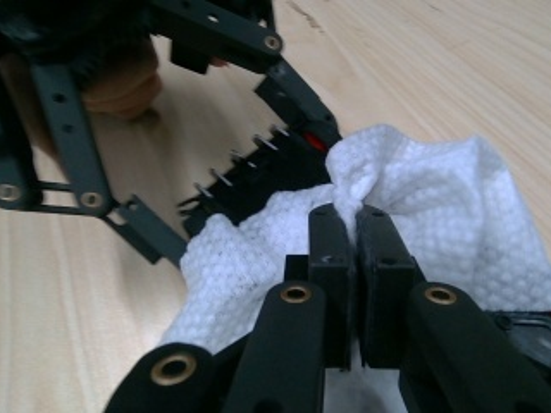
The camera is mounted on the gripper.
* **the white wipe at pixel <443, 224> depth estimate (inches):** 3.6
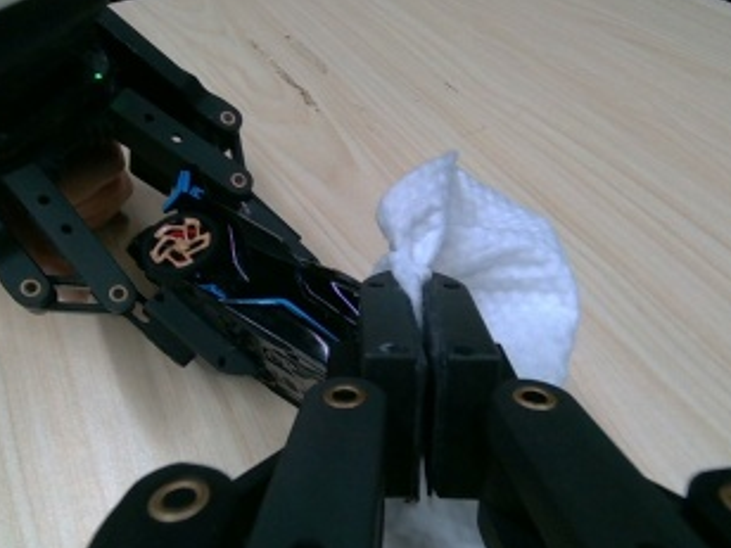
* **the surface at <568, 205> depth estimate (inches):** 9.6
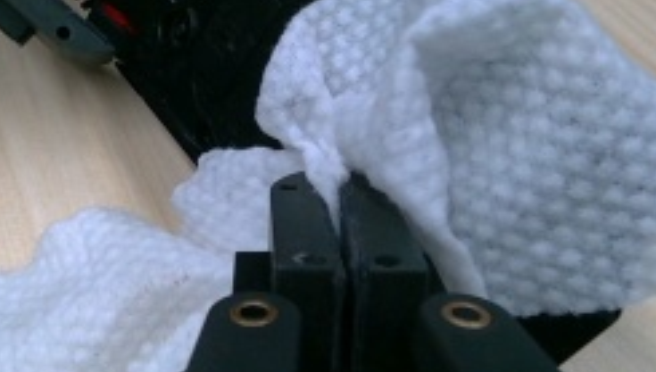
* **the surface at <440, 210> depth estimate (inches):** 3.3
